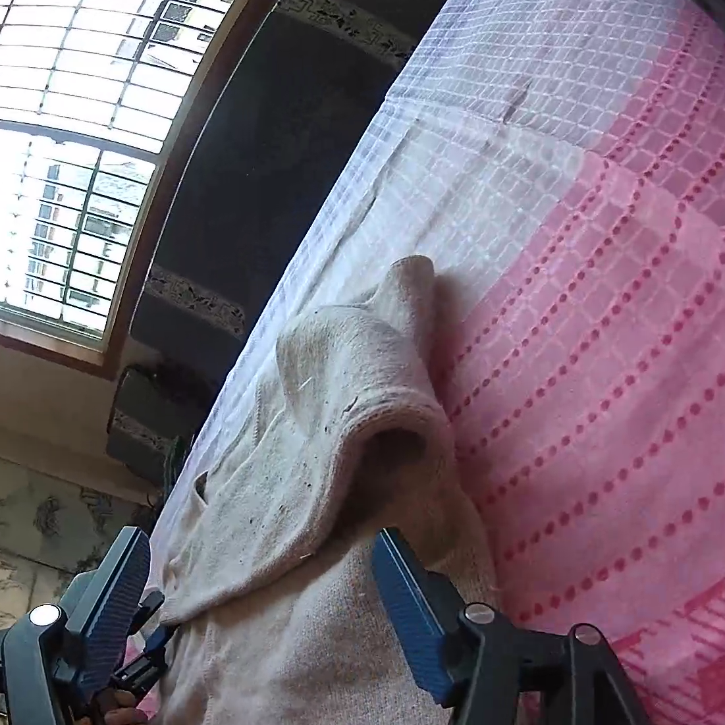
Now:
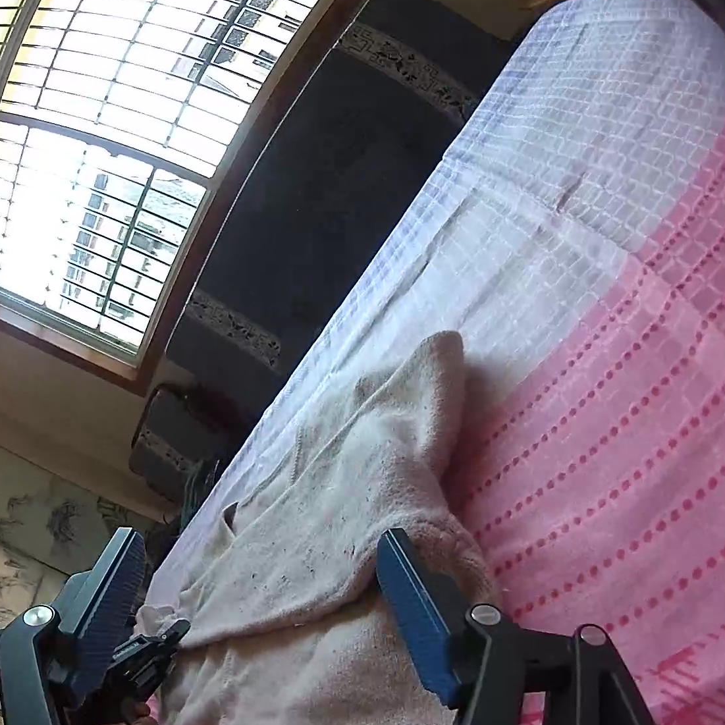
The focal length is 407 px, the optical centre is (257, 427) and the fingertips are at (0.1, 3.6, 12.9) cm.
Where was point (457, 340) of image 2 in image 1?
[425, 261]
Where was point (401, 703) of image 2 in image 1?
[385, 670]
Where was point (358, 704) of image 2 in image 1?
[338, 675]
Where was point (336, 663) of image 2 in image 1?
[310, 630]
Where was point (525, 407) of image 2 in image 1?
[489, 324]
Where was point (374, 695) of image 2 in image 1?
[354, 663]
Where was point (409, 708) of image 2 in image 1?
[394, 676]
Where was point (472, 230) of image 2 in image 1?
[417, 158]
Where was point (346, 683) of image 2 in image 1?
[323, 651]
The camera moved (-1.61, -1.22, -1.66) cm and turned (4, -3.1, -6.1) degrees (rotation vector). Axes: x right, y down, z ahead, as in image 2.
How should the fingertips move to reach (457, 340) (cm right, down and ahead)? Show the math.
Same point in image 1: (425, 261)
Lens distortion: too large to triangulate
Depth by eye ≈ 19.1 cm
Right of the camera ≈ 10.5 cm
Down from the camera ≈ -4.6 cm
Offset = (right, down, depth) − fingertips = (10.5, -4.6, 19.1) − (0.1, 3.6, 12.9) = (10.4, -8.2, 6.2) cm
Would the fingertips close on that exact spot? no
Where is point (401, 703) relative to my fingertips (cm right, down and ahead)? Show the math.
Same point in image 1: (385, 670)
Lens distortion: too large to triangulate
Depth by eye ≈ 12.4 cm
Right of the camera ≈ 5.6 cm
Down from the camera ≈ 10.8 cm
Offset = (right, down, depth) − fingertips = (5.6, 10.8, 12.4) − (0.1, 3.6, 12.9) = (5.5, 7.2, -0.5) cm
Would the fingertips close on that exact spot? no
